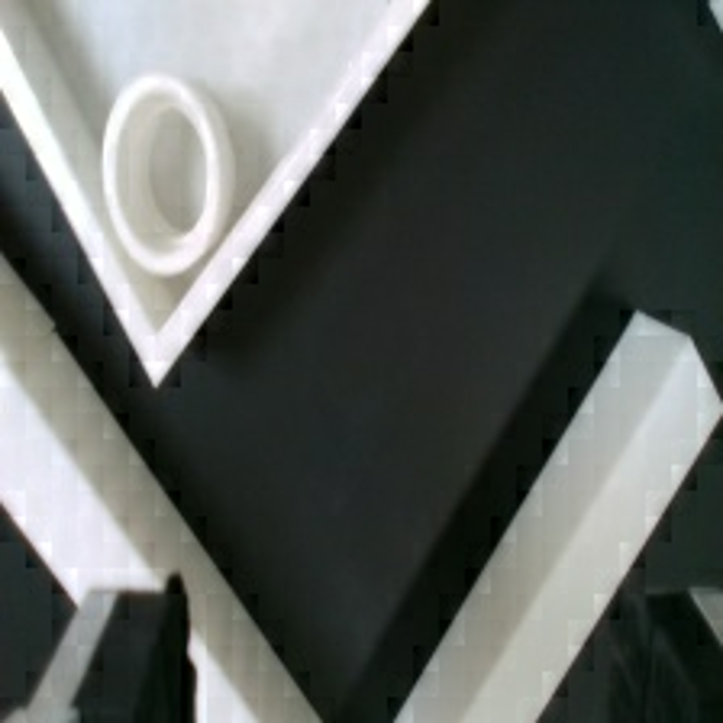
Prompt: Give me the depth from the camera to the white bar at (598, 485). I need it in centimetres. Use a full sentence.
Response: The camera is separated from the white bar at (598, 485) by 17.3 cm.

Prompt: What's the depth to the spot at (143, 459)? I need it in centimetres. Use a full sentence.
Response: The spot at (143, 459) lies at roughly 18.5 cm from the camera.

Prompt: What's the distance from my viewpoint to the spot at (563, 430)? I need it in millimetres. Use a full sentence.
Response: The spot at (563, 430) lies at roughly 200 mm from the camera.

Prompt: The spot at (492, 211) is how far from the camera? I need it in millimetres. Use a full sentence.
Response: The depth of the spot at (492, 211) is 187 mm.

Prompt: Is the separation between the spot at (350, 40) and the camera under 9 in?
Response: yep

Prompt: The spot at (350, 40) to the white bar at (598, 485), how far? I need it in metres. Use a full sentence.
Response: distance from the spot at (350, 40) to the white bar at (598, 485) is roughly 0.119 m

